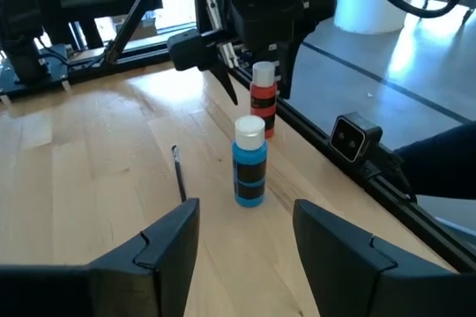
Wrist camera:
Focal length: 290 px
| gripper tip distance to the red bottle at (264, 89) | 270 mm. |
